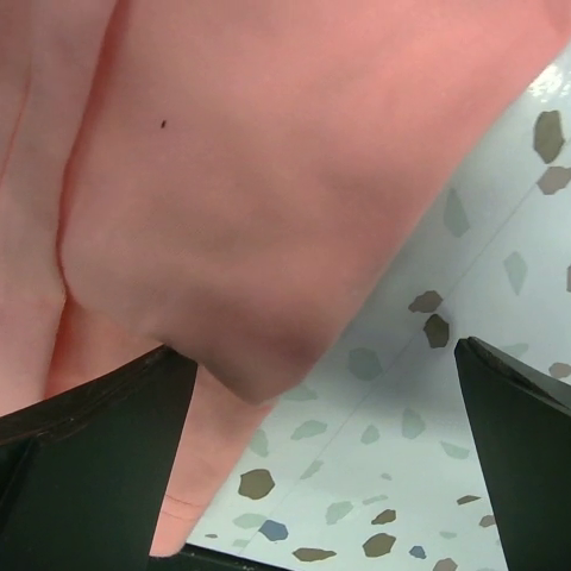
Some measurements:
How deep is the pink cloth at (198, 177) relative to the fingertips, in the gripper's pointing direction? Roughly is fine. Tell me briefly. 12 millimeters or so.
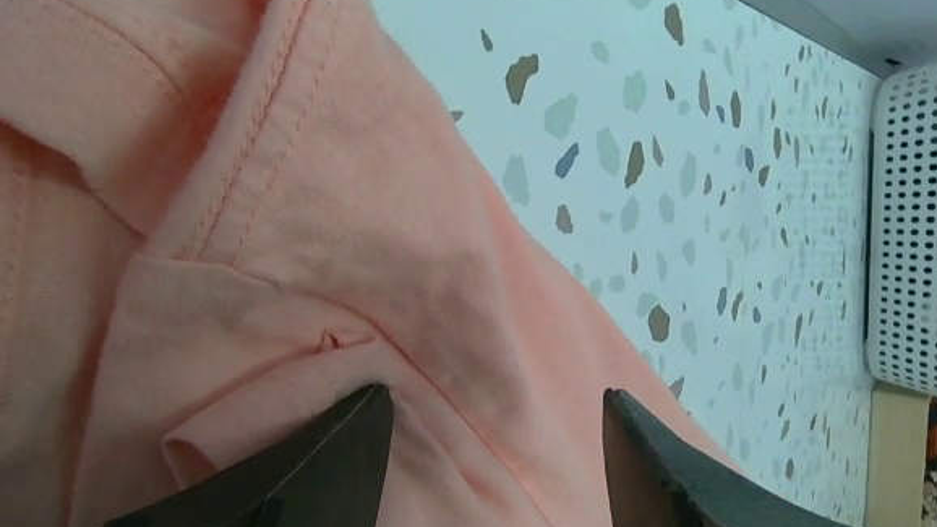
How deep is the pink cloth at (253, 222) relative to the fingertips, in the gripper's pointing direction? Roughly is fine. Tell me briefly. 8 millimeters or so.
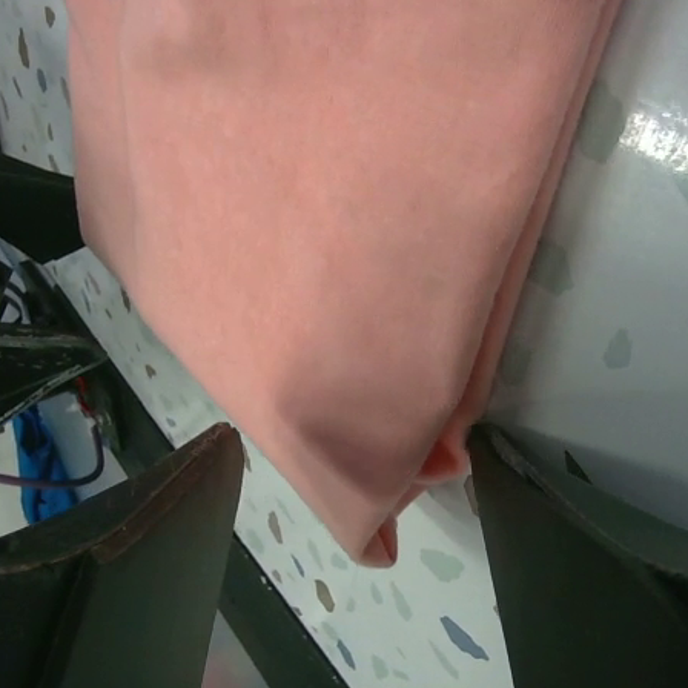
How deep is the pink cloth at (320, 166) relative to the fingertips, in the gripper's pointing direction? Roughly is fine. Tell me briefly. 36 millimeters or so.
